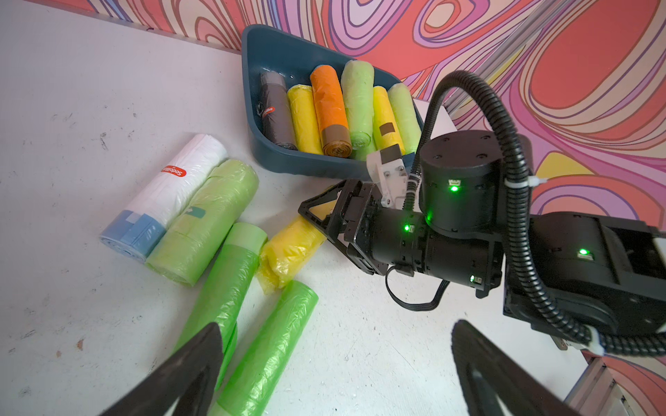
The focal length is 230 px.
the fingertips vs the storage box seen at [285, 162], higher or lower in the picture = Lower
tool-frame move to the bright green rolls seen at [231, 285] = 10.1 cm to the left; 8.2 cm down; 10.8 cm forward
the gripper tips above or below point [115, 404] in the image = Above
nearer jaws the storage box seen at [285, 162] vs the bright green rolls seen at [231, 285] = The bright green rolls
